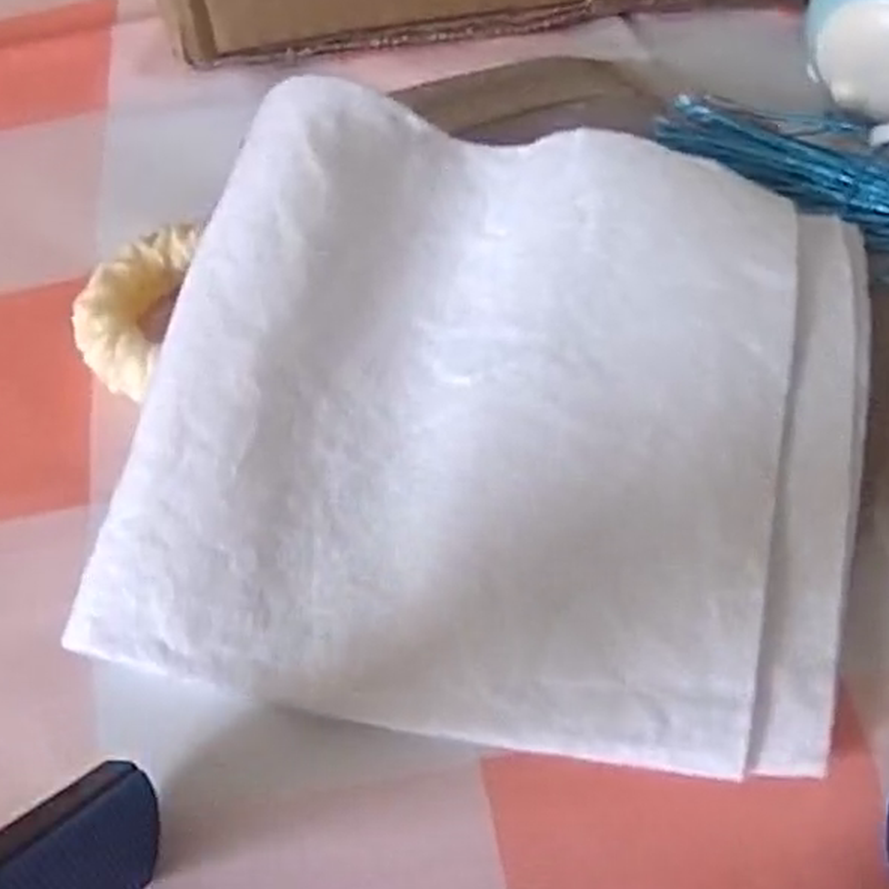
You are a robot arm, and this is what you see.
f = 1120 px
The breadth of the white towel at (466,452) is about 10.4 centimeters.
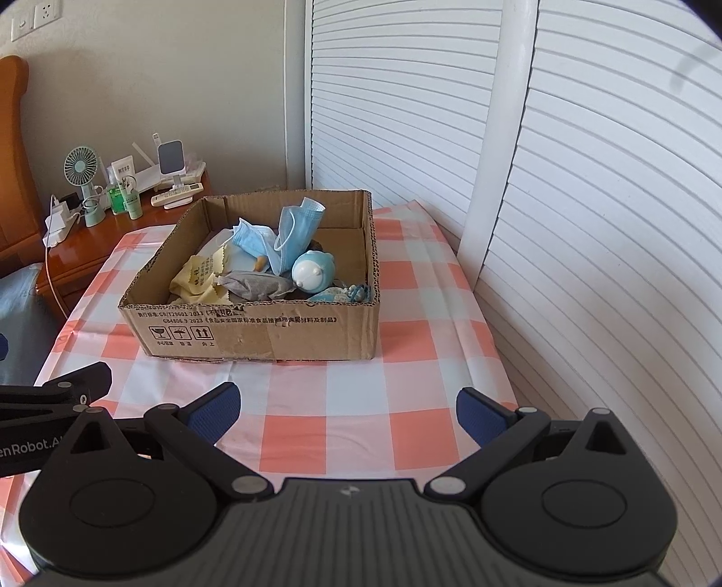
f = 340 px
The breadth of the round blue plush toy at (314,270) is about 4.6 centimeters.
